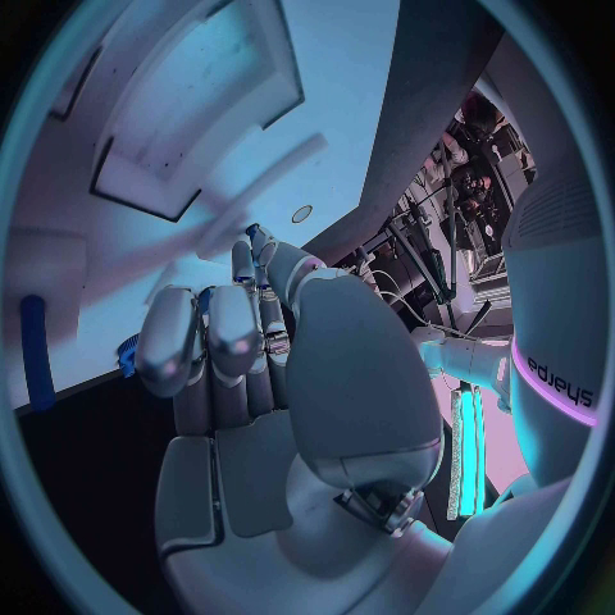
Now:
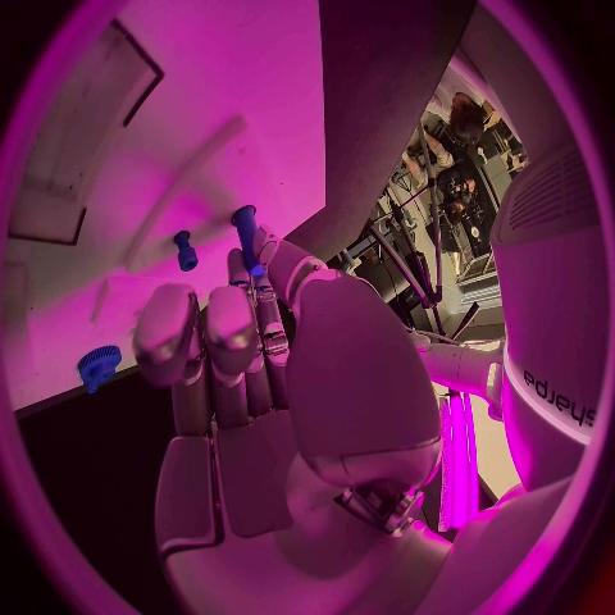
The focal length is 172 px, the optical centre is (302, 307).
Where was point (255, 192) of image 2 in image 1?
[315, 195]
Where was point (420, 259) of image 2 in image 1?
[436, 256]
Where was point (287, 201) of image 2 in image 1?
[333, 203]
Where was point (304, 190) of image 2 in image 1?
[346, 193]
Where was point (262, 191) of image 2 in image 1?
[318, 194]
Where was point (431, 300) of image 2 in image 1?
[445, 296]
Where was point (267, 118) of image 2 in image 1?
[337, 137]
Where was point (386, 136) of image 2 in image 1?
[414, 148]
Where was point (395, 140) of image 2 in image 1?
[422, 149]
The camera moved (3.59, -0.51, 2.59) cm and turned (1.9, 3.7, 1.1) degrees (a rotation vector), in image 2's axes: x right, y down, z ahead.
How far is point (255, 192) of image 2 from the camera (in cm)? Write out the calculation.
In image 1: (315, 195)
Lens distortion: too large to triangulate
Estimated depth ≈ 12.0 cm
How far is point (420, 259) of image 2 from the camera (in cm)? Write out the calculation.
In image 1: (436, 256)
Lens distortion: too large to triangulate
Estimated depth ≈ 54.5 cm
